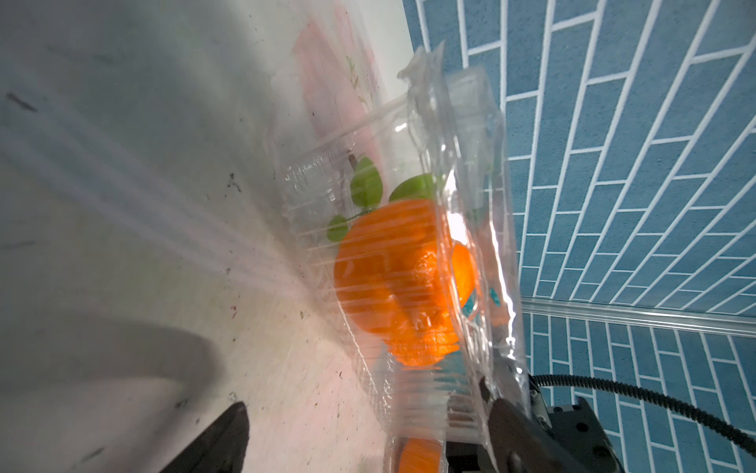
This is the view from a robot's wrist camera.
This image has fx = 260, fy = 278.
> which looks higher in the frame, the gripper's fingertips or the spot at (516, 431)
the gripper's fingertips
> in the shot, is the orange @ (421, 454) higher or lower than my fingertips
lower
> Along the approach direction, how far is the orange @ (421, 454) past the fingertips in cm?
9.4 cm
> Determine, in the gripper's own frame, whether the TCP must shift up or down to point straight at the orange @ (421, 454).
down
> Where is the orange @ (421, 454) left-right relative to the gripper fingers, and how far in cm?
5.4 cm right
